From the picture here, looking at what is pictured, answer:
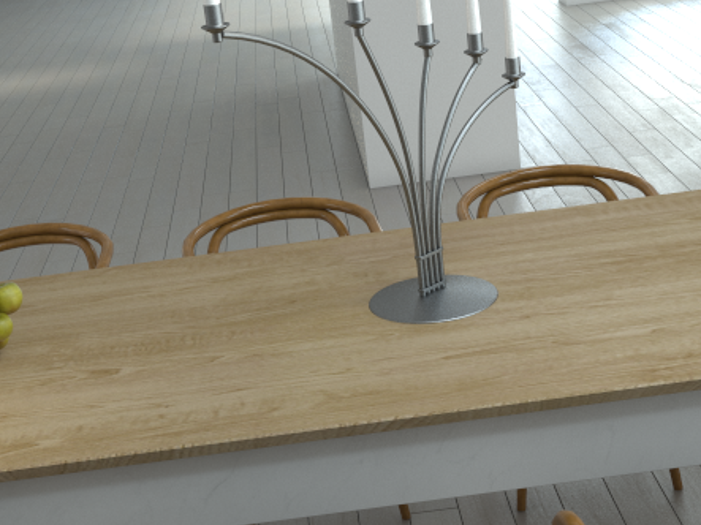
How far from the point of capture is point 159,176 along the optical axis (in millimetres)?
7143

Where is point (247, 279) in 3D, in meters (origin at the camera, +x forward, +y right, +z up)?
(3.12, -0.23, -0.04)

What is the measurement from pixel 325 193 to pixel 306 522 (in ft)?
9.88

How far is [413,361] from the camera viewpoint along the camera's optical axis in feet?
8.48

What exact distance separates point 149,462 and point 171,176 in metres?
4.84

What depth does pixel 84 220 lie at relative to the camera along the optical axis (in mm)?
6548

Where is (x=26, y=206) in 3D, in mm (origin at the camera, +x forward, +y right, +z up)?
(6902, -1599, 276)

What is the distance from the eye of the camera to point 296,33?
34.6 feet

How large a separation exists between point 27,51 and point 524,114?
17.3 feet

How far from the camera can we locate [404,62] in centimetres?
632

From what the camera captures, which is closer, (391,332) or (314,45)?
(391,332)

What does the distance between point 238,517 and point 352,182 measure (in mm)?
4253

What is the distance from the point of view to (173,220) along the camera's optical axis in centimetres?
638

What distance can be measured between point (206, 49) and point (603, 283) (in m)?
7.86

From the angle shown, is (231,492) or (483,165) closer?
(231,492)

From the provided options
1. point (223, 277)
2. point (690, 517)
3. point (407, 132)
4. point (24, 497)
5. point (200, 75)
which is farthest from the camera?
point (200, 75)

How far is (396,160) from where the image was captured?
2.72 meters

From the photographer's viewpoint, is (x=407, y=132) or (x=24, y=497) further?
(x=407, y=132)

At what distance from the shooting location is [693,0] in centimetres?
992

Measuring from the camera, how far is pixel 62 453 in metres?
2.39

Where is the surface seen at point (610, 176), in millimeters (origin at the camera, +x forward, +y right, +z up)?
(3848, 708, 235)

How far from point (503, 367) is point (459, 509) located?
1.21 metres

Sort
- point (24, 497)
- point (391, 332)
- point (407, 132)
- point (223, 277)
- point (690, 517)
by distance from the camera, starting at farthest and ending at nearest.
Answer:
point (407, 132)
point (690, 517)
point (223, 277)
point (391, 332)
point (24, 497)
